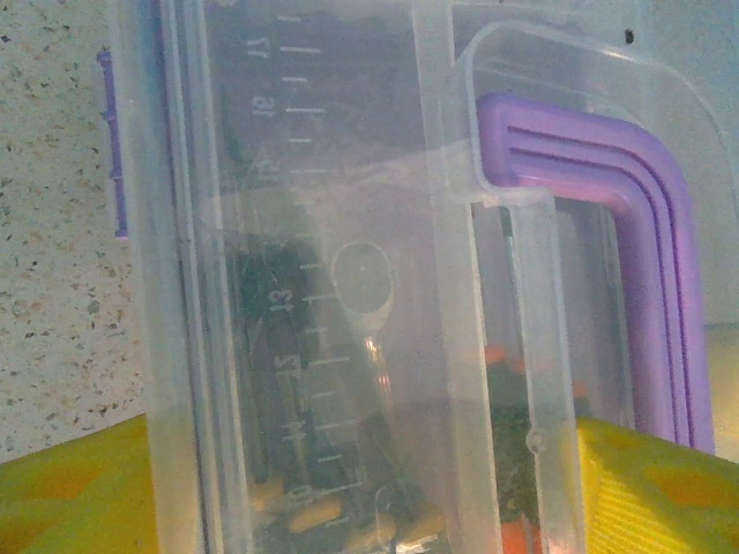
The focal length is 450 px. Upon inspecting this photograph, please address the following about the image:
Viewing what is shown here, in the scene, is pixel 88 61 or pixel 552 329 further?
pixel 88 61

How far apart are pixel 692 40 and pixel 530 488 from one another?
34.2cm

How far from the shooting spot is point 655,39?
0.928 feet

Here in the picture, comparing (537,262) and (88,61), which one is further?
(88,61)

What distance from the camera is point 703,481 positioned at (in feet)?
0.222

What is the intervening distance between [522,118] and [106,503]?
101mm

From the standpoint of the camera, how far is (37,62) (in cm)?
16.3

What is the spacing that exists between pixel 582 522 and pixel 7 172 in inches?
7.95

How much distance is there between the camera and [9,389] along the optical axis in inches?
6.15

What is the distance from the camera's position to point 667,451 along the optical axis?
0.073 meters

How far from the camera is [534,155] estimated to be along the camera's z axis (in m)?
0.095

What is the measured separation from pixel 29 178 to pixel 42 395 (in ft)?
0.257

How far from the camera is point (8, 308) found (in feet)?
0.515

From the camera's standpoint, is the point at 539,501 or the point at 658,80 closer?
the point at 539,501

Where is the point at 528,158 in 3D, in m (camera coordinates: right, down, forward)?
(0.034, -0.025, 0.095)

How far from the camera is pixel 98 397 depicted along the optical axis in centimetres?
16.6

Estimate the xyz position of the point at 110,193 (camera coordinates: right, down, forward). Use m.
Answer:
(-0.099, -0.032, 0.170)

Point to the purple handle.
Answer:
(629, 231)
